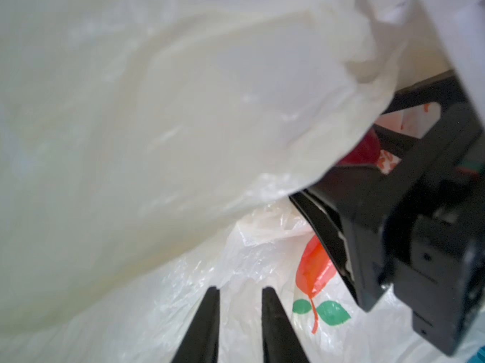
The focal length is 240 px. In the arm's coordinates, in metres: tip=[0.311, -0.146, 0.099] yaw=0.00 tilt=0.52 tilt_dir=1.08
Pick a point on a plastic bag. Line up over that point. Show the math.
Plastic bag: pixel (126, 90)
Where the gripper would land: (206, 232)
Error right in the image ≈ -0.054 m
Error up in the image ≈ 0.095 m
Image right, in the arm's axes = (cos(yaw), sin(yaw)) = (cos(0.00), sin(0.00)) = (1.000, 0.000)
Image up, in the arm's axes = (-sin(yaw), cos(yaw)) = (0.000, 1.000)
Move = error right * image right + error up * image up = -0.054 * (1.000, 0.000) + 0.095 * (0.000, 1.000) = (-0.054, 0.095) m
Target = tip + move = (0.311, -0.146) + (-0.054, 0.095) = (0.257, -0.051) m
Length of the move = sqrt((-0.054)^2 + 0.095^2) = 0.109 m
Lined up before the move (within 0.02 m)? 0.109 >= 0.02, so no
